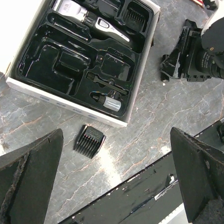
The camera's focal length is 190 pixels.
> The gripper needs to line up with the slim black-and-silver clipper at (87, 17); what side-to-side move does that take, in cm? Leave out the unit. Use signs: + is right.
-5.5
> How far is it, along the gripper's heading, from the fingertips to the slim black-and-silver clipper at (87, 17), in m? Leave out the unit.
0.271
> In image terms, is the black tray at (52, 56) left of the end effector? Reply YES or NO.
YES
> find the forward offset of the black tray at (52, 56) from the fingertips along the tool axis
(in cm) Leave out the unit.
21.8
